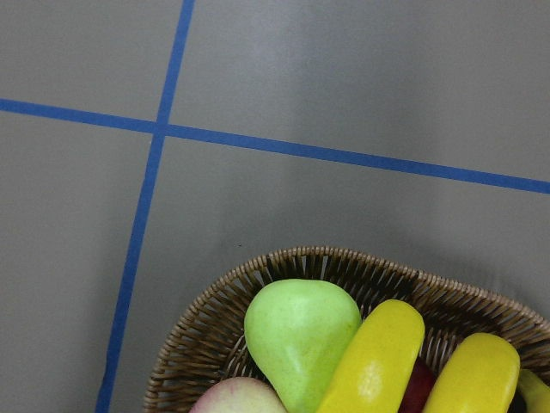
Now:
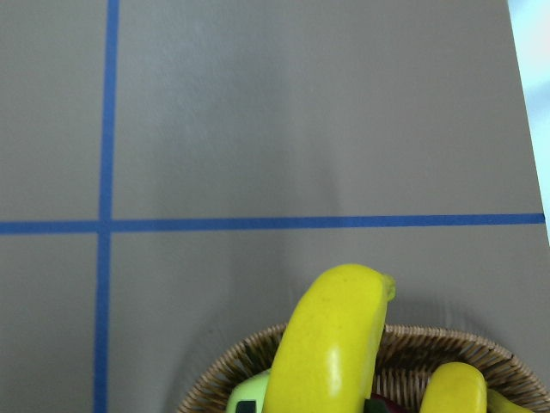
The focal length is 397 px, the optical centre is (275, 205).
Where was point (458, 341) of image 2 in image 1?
[500, 306]
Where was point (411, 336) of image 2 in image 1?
[446, 290]
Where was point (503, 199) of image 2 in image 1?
out of view
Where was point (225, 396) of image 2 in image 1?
[240, 306]
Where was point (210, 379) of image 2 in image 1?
[227, 283]
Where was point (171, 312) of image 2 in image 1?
[207, 220]
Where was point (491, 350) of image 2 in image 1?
[537, 325]
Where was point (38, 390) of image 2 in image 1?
[79, 263]
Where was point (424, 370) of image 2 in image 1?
[454, 333]
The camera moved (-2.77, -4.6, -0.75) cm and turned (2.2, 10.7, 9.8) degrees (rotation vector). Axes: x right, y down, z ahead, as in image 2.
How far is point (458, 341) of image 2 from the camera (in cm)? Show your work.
In image 1: (500, 306)
Lens distortion: small
Corrected for the turn = (500, 306) rotated by (-2.2, -10.7, -9.8) degrees = (426, 282)
Shift in y = 282 - 341 = -59 px
Pixels from centre = 282 - 205 = 77 px
Depth = (focal length * move down - pixels from centre * move ahead) / shift = (397 * (-4.6) - 77 * (-0.75)) / (-59) = (-1826.2 - (-57.75)) / (-59) = -1768.45 / (-59) = 30.0 cm
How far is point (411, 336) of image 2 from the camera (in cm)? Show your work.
In image 1: (446, 290)
Lens distortion: small
Corrected for the turn = (446, 290) rotated by (-2.2, -10.7, -9.8) degrees = (377, 278)
Shift in y = 278 - 336 = -58 px
Pixels from centre = 278 - 205 = 73 px
Depth = (focal length * move down - pixels from centre * move ahead) / shift = (397 * (-4.6) - 73 * (-0.75)) / (-58) = (-1826.2 - (-54.75)) / (-58) = -1771.45 / (-58) = 30.5 cm
